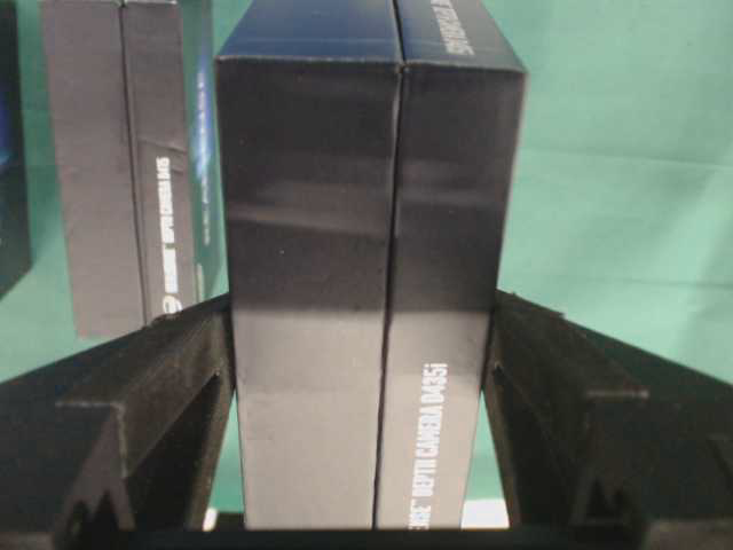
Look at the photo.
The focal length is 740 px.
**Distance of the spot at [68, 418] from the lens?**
about 9.1 centimeters

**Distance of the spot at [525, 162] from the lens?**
about 40.6 centimeters

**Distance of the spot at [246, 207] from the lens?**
about 12.8 centimeters

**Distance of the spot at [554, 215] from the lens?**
about 41.6 centimeters

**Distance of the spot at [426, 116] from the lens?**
about 11.9 centimeters

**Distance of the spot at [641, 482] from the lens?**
about 8.2 centimeters

